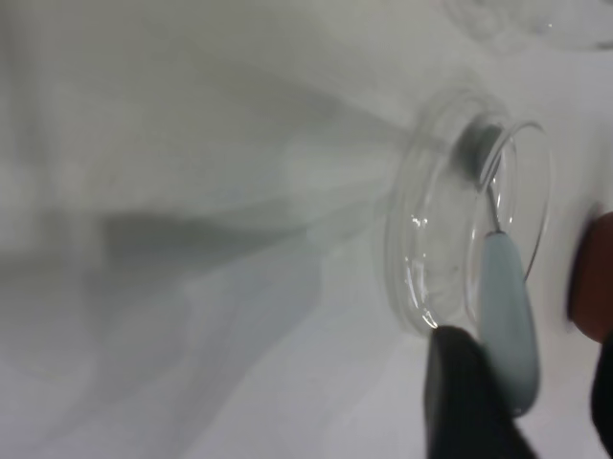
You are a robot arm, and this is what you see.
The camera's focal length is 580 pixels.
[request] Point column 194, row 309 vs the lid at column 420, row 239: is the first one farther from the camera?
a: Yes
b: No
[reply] b
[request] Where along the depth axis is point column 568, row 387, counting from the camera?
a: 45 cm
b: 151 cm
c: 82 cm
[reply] a
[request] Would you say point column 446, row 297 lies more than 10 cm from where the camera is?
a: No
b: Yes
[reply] b
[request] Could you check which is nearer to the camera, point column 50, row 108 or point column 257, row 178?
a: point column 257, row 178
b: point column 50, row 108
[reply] b
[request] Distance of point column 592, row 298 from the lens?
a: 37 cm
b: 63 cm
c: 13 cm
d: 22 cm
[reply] a
